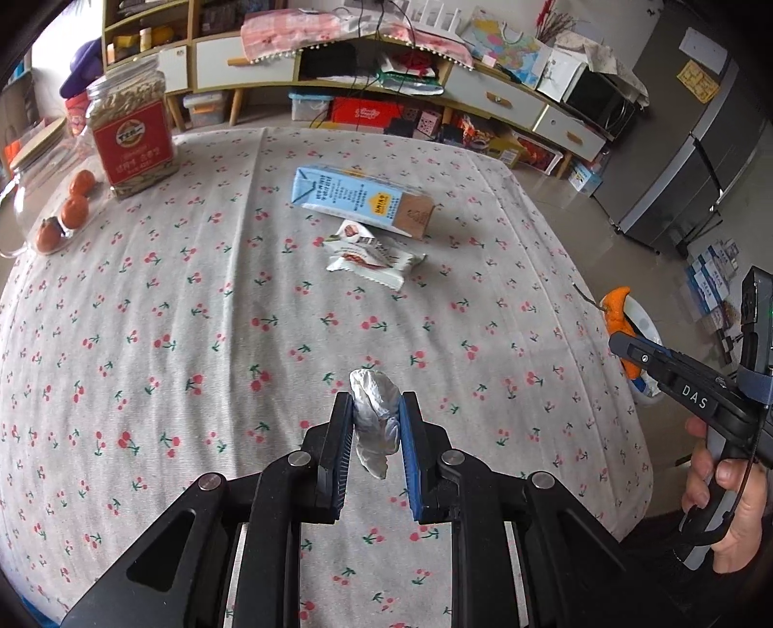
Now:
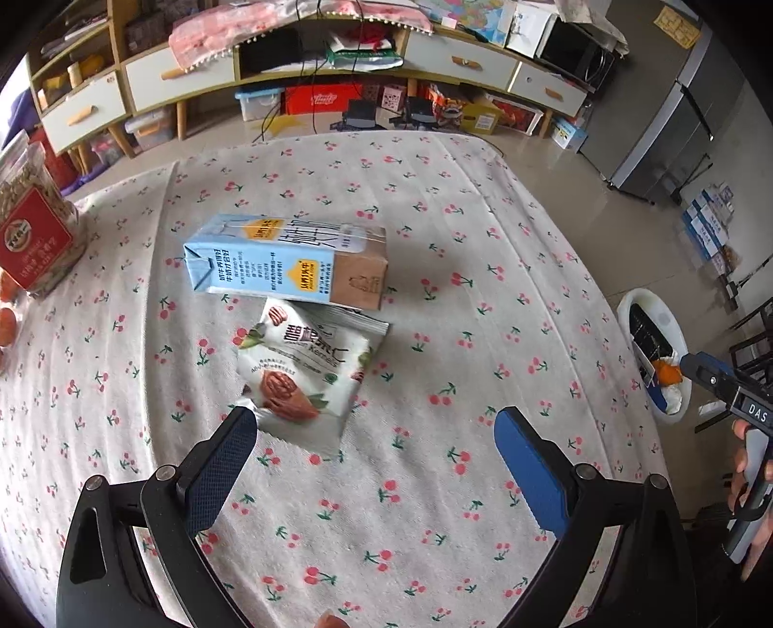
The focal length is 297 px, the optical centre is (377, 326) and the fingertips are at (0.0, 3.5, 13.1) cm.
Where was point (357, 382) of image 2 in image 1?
[402, 279]
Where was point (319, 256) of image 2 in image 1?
[392, 192]
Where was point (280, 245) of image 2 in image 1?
[368, 181]
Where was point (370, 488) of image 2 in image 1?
[404, 353]
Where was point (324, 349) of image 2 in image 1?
[385, 251]
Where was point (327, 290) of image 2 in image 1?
[392, 216]
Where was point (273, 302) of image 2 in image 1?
[349, 222]
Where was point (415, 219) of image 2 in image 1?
[447, 201]
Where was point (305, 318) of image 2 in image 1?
[371, 234]
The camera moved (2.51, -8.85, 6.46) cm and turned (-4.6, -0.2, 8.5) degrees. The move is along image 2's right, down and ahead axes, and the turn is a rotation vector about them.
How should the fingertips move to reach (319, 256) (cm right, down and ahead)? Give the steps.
In image 1: (392, 192)
Lens distortion: too large to triangulate
Depth ≈ 14.4 cm
Right of the camera = (x − centre x) × depth ÷ focal length = (319 − 377) × 14.4 ÷ 297 = -2.8 cm
Down from the camera = (y − centre y) × depth ÷ focal length = (256 − 326) × 14.4 ÷ 297 = -3.4 cm
From the fingertips = (right, down, depth) − fingertips = (-2.8, -3.4, 14.4) − (0.0, 3.5, 13.1) = (-2.8, -6.9, 1.3) cm
If I closed now, would that point be between the fingertips? no
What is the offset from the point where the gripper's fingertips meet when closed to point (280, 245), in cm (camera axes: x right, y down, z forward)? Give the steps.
In image 1: (368, 181)
Lens distortion: too large to triangulate
Depth ≈ 14.2 cm
Right of the camera ≈ -5.0 cm
Down from the camera ≈ -4.1 cm
From the fingertips = (right, down, depth) − fingertips = (-5.0, -4.1, 14.2) − (0.0, 3.5, 13.1) = (-5.0, -7.6, 1.1) cm
If I closed now, would that point be between the fingertips? no
